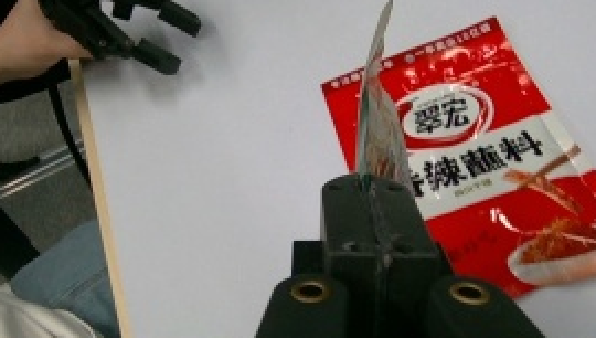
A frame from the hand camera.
Q: Between the spot at pixel (x=566, y=111) and the spot at pixel (x=424, y=252), which is at greater depth?
A: spot at pixel (x=566, y=111)
Q: The spot at pixel (x=237, y=321) — depth, in centimeters? Number only.
A: 33.4
Q: Which is nearer in depth, the spot at pixel (x=175, y=32) or the spot at pixel (x=583, y=104)?
A: spot at pixel (x=583, y=104)
Q: What's the depth to the spot at pixel (x=420, y=40), in centimeters? Number only.
A: 42.5
Q: If I'm looking through this camera, how far away is the spot at pixel (x=182, y=144), in centimeters? Number only.
A: 43.5
Q: How far is the spot at pixel (x=424, y=252) to the spot at pixel (x=566, y=111), in centimeters? Number only.
A: 33.5
Q: Tell me the distance between the spot at pixel (x=182, y=144) and the spot at pixel (x=237, y=321). Answer in centimeters. Number only.
A: 17.4
